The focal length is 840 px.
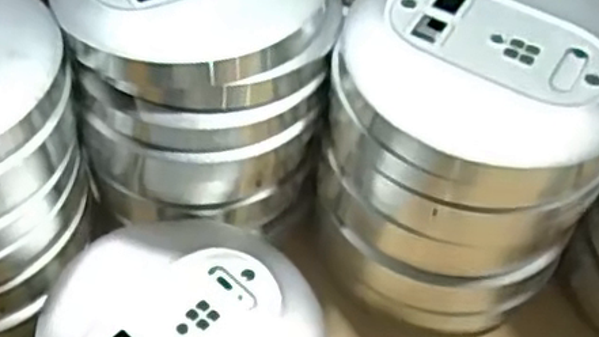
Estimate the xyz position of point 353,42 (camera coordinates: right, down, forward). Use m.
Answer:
(0.024, -0.057, 0.393)

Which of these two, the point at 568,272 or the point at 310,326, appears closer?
the point at 310,326

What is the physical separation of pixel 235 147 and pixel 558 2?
16.9 cm

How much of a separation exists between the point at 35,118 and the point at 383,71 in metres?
0.159

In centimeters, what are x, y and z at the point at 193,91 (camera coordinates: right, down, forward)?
(-5.3, -3.8, 41.5)

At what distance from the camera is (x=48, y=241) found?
0.407m

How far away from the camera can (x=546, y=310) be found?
487mm

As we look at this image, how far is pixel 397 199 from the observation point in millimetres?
421

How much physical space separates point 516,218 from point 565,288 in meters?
0.093

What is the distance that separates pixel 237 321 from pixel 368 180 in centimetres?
9.5

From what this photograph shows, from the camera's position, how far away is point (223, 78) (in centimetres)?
40.8

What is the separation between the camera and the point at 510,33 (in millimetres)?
399

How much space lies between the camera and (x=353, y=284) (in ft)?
1.584

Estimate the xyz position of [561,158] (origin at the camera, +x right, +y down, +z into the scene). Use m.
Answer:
(0.112, -0.004, 0.379)

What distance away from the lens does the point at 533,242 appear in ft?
1.433

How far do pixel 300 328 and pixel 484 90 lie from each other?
13.7 cm

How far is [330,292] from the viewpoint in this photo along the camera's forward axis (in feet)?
1.582

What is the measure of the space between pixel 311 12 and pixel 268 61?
0.031 metres

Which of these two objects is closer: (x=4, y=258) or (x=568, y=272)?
(x=4, y=258)

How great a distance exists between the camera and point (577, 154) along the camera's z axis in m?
0.377
